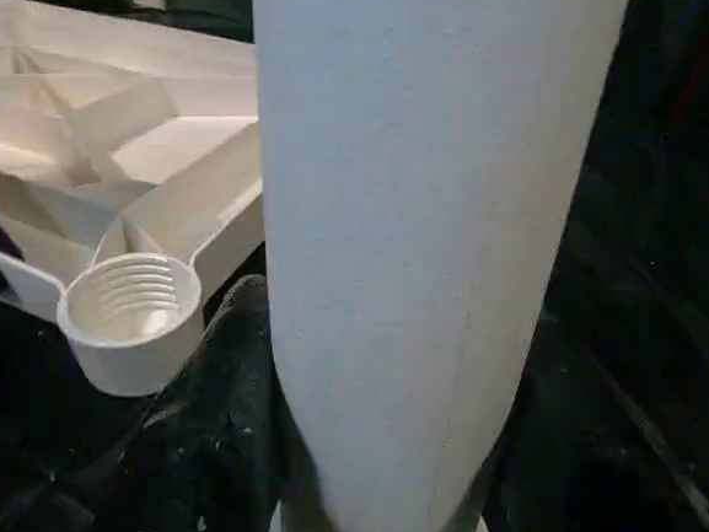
* **empty round threaded corner socket position in the image:** (134, 316)
* **the spot at pixel (482, 321) range from camera:** 6.2 cm
* **depth reading for the spot at pixel (60, 48):** 52.0 cm
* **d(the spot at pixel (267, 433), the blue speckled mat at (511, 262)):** Not in the image
